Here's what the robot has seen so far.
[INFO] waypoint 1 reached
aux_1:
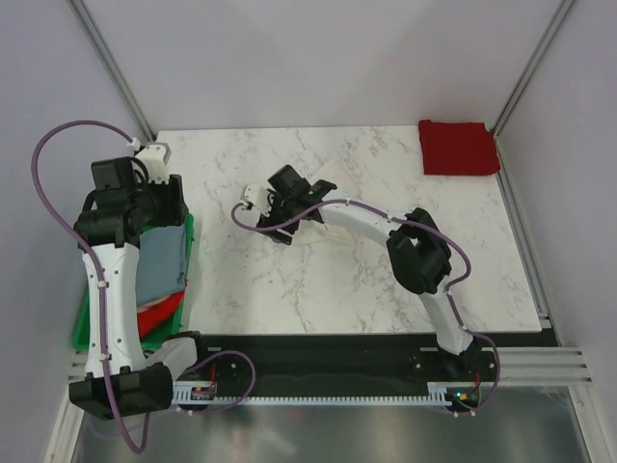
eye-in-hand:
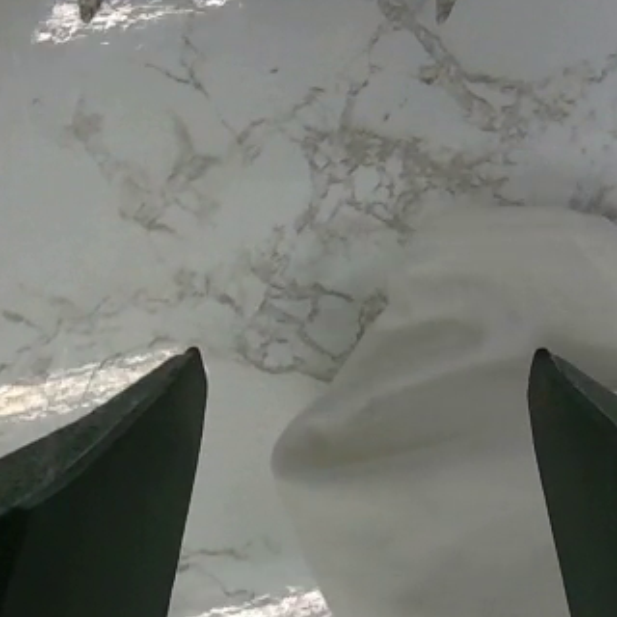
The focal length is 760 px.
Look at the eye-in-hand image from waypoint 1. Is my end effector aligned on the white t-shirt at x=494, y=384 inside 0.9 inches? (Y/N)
N
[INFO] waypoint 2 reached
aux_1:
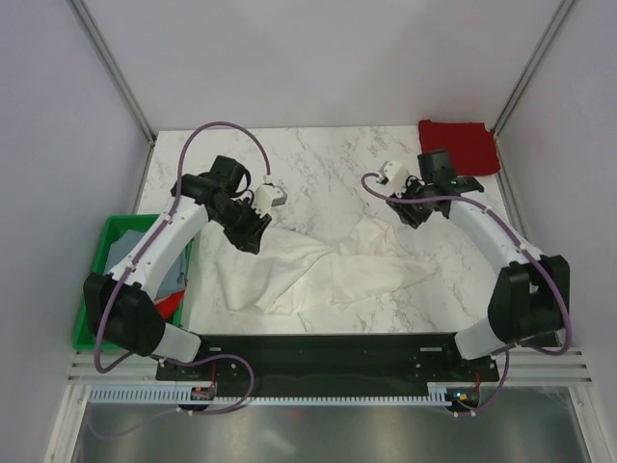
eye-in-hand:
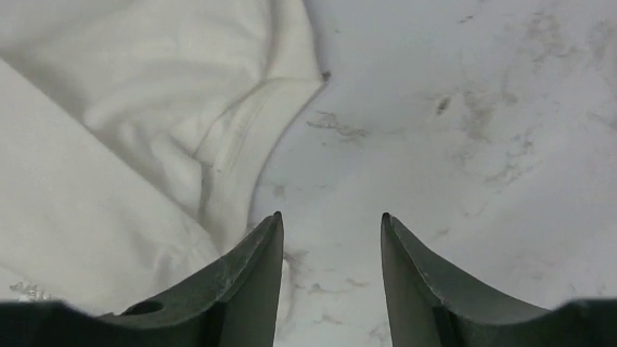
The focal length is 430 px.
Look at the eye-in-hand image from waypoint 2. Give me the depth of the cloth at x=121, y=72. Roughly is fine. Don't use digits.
nine inches
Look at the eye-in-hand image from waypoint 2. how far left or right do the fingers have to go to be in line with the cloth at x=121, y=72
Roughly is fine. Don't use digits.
left: five inches
